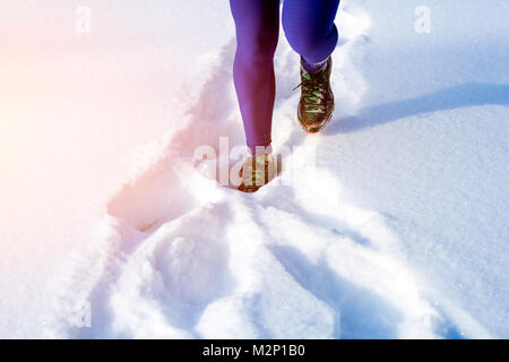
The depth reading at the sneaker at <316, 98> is 1.87 meters.
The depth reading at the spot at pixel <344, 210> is 1.63 meters.
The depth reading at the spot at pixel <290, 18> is 1.64 meters.
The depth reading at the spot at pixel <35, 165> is 1.75 meters.
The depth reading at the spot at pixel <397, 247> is 1.50 meters.
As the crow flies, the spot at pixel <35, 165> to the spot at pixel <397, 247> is 0.95 meters.
